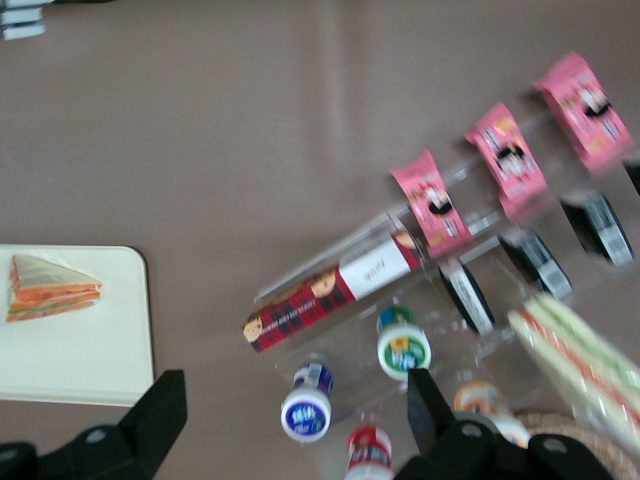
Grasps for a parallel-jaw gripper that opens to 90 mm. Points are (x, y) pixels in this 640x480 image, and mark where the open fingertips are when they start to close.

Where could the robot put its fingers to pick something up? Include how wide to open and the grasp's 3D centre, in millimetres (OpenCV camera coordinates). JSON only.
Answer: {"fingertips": [[388, 195], [452, 179]], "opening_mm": 85, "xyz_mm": [126, -70, 506]}

